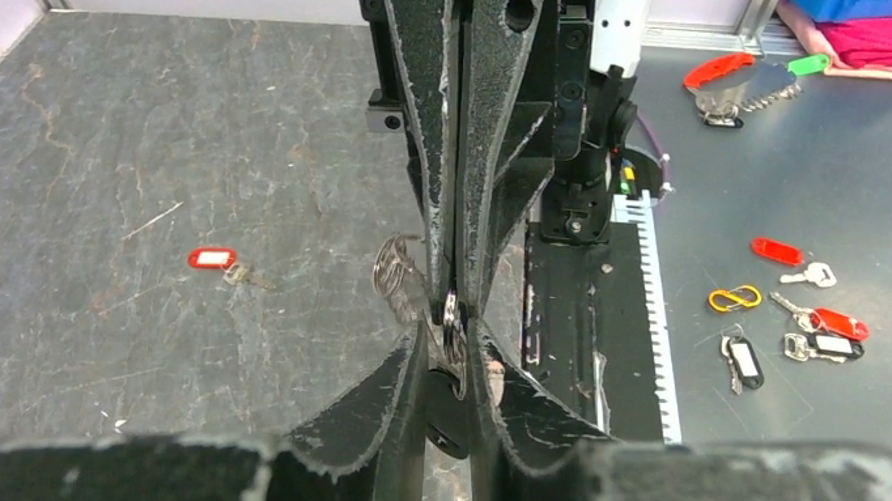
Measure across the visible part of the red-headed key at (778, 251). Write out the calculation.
Real size ≈ 5.1 cm
Opposite edges: (751, 243), (803, 260)
Size in the image = sqrt((803 - 751)^2 + (260 - 243)^2) = 55 px
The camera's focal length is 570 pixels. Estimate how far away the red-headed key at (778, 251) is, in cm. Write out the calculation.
Distance = focal length * real size / size in the image = 570 * 5.1 / 55 = 52.9 cm
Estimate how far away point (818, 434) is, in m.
0.46
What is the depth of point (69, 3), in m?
0.85
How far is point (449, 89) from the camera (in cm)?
14.5
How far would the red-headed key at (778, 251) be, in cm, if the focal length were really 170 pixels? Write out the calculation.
Distance = focal length * real size / size in the image = 170 * 5.1 / 55 = 15.8 cm
